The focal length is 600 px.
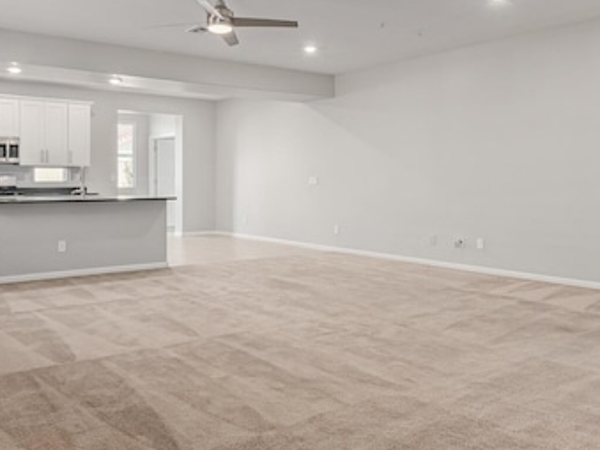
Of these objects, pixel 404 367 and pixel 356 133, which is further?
pixel 356 133

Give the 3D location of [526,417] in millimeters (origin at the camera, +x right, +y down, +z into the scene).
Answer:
(1115, 940, 3038)

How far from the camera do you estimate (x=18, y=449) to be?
2642 mm

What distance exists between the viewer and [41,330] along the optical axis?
4658 mm

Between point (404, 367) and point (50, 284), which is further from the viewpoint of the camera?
point (50, 284)

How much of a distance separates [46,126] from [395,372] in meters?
7.51

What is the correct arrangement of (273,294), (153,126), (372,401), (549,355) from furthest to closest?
(153,126) > (273,294) > (549,355) > (372,401)

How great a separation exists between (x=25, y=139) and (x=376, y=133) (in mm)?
5295

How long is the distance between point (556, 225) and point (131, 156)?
813cm

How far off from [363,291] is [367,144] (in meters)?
3.37

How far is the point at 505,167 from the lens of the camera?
23.7 ft

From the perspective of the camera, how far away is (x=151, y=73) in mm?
7580

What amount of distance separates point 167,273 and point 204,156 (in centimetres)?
509

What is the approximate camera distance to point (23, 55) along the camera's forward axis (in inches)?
261

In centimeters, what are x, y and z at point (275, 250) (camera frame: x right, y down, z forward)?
(-40, 40, 964)

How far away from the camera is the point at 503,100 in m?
7.17

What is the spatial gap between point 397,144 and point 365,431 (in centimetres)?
619

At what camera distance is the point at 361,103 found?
29.8 ft

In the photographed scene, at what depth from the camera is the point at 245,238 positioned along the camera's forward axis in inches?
449

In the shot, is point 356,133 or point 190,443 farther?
point 356,133

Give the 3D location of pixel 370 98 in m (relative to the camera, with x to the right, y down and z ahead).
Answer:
(1.07, -1.92, 8.95)

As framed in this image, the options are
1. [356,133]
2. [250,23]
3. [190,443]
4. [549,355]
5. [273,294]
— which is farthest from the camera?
[356,133]

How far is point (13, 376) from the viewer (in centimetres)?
359
